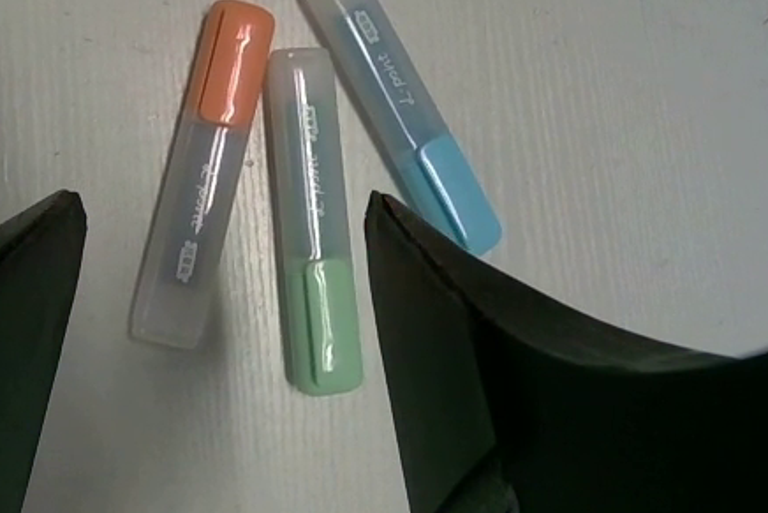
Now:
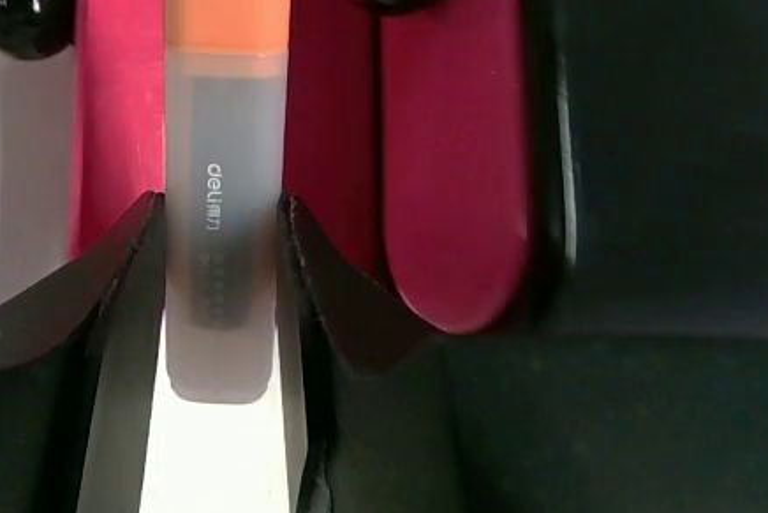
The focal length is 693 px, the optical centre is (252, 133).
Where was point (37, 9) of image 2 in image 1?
out of view
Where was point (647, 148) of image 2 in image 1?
out of view
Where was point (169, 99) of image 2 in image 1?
out of view
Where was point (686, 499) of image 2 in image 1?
on the gripper
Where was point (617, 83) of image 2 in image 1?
out of view
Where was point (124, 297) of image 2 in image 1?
on the gripper
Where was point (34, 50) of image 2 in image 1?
out of view
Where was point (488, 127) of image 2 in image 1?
out of view
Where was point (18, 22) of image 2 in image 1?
out of view
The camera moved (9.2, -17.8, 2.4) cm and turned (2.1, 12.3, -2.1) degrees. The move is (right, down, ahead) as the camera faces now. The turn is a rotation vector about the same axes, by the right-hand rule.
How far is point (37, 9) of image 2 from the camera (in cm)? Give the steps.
In image 1: out of view, so can't triangulate
Depth ≈ 19.0 cm
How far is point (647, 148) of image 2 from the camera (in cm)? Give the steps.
In image 1: out of view, so can't triangulate
Depth ≈ 14.4 cm
